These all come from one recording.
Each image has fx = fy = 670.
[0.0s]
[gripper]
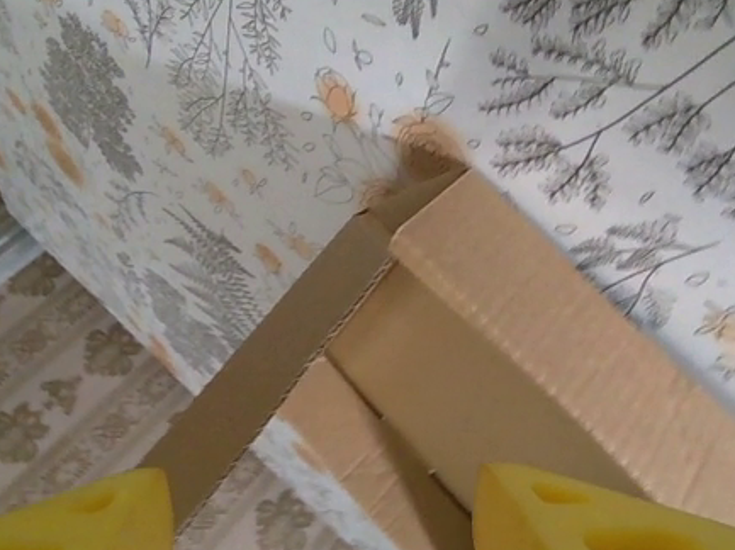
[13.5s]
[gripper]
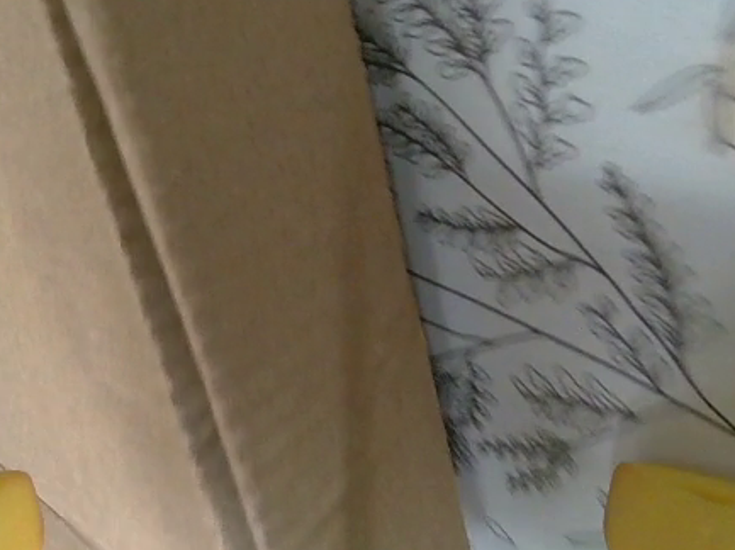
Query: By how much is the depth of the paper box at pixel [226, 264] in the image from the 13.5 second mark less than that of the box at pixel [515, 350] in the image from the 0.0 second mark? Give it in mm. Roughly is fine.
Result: 92
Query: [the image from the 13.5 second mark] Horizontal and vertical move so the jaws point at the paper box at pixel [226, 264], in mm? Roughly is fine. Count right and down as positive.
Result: [-12, -36]
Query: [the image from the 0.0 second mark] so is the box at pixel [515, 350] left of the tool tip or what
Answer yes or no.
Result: no
